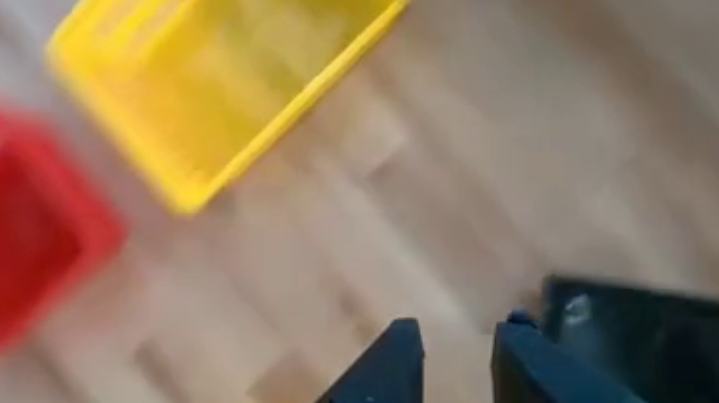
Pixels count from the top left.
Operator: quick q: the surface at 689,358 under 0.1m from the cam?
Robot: No.
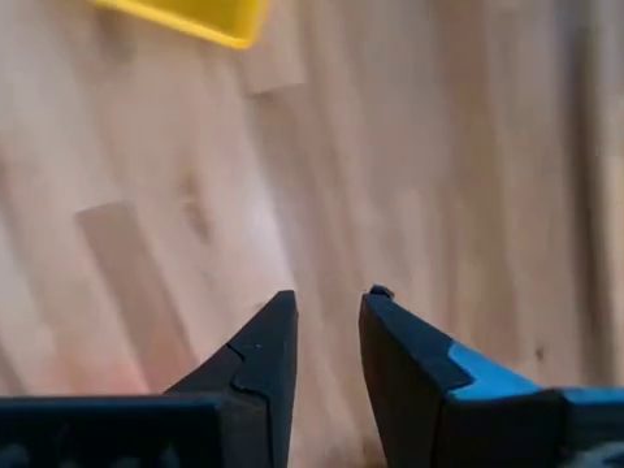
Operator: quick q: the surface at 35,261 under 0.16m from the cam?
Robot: No.
